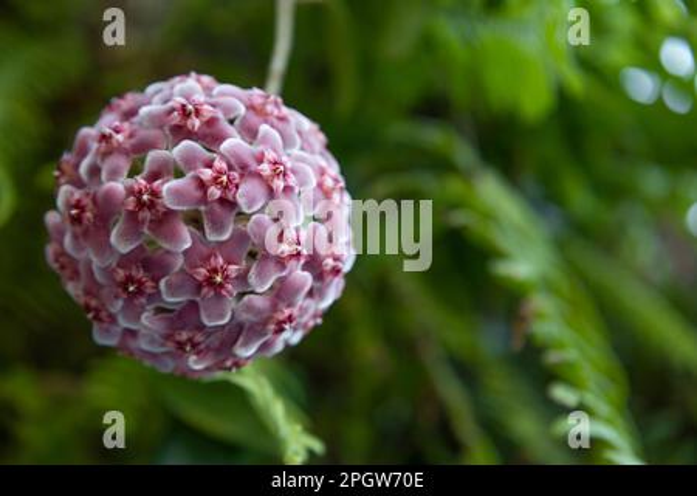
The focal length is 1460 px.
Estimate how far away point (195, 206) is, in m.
0.32
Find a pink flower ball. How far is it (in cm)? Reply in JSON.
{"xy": [200, 223], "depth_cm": 32.9}
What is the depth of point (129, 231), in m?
0.33
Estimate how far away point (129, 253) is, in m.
0.33
